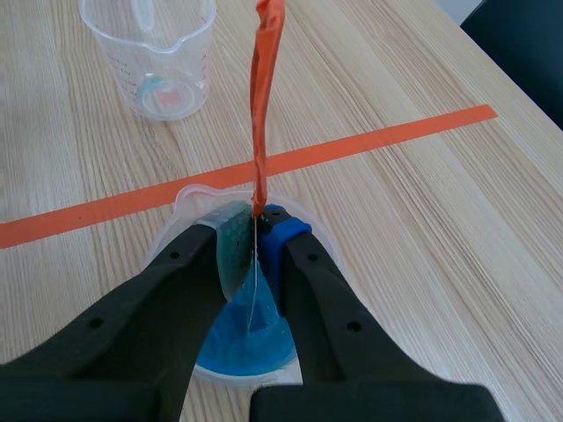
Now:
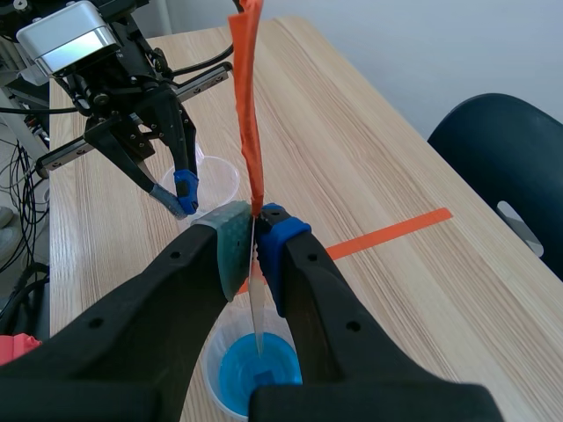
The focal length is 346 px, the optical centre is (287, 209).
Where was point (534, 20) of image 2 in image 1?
out of view
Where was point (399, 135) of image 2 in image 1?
[427, 17]
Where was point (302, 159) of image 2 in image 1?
[301, 29]
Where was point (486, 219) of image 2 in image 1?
[539, 123]
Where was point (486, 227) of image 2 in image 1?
[538, 132]
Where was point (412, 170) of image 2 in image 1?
[444, 59]
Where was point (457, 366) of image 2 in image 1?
[515, 300]
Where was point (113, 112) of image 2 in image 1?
out of view
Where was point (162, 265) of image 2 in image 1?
on the gripper
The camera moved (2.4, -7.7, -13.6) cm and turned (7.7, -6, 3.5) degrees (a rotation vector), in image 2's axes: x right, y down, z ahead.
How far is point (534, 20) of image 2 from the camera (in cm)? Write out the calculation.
Match in image 1: out of view, so can't triangulate
Estimated depth: about 68.0 cm
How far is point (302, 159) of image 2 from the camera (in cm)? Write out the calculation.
Match in image 1: (301, 29)
Lens distortion: small
Without the rotation = (301, 29) rotated by (-7.7, 6, -3.5) degrees = (327, 82)
Disparity in y = 82 - 159 = -77 px
Pixels from centre = 82 - 209 = -127 px
Depth = (focal length * move down - pixels from centre * move ahead) / disparity = (346 * (-7.7) - (-127) * (-13.6)) / (-77) = (-2664.2 - 1727.2) / (-77) = -4391.4 / (-77) = 57.0 cm
